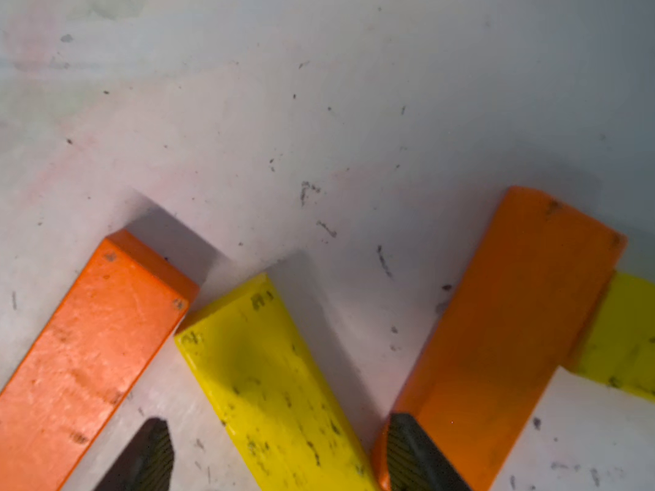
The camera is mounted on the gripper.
From where the picture was taken, the yellow block @ [278, 377] is about 11.6 cm away.
In the left-right direction, the yellow block @ [278, 377] is displaced from the claw by 0.2 cm right.
